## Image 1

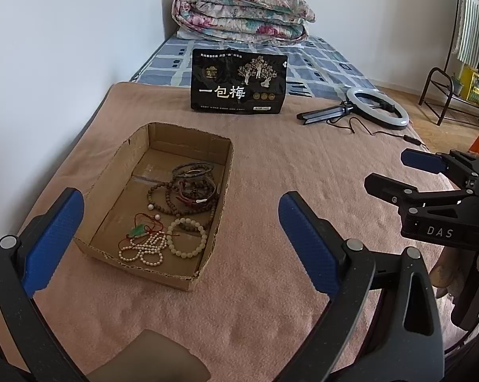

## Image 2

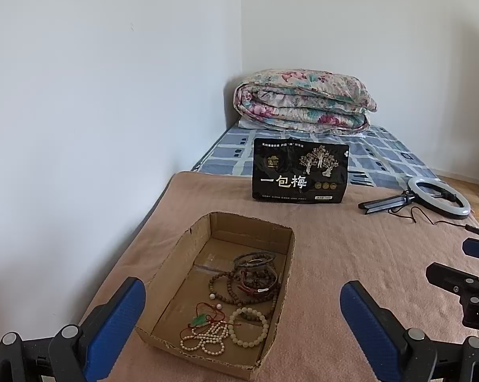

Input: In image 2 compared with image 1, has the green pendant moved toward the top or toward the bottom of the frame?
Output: toward the bottom
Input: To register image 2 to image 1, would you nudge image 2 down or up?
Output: up
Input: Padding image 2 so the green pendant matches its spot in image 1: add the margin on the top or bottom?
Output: bottom
